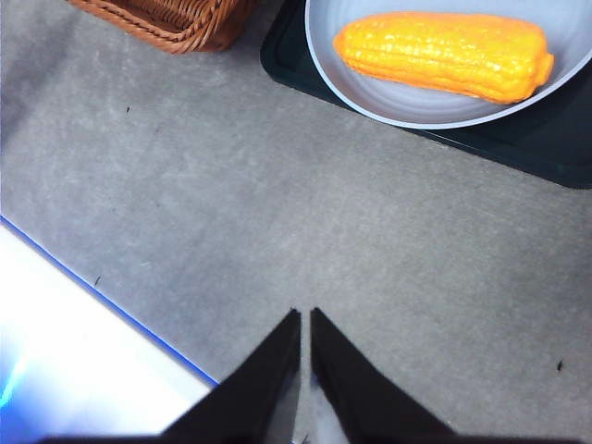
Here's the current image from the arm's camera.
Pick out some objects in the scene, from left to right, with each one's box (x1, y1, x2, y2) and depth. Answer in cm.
1. brown wicker basket: [67, 0, 256, 54], 38.3 cm
2. black tray: [261, 0, 592, 189], 26.0 cm
3. gray plate: [305, 0, 592, 129], 26.4 cm
4. yellow toy corn: [333, 12, 554, 104], 23.6 cm

